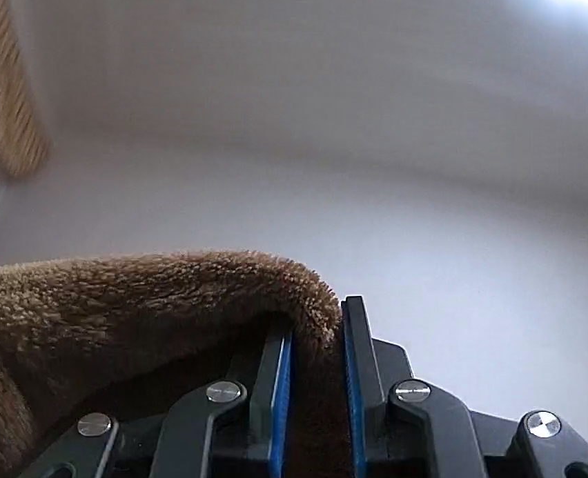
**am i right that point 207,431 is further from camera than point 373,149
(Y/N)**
N.

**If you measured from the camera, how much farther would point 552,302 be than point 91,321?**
Around 2.07 metres.

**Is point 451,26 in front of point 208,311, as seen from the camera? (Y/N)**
N.

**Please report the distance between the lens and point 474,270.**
Around 2.19 metres.

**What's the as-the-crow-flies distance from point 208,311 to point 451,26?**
Around 1.93 metres.

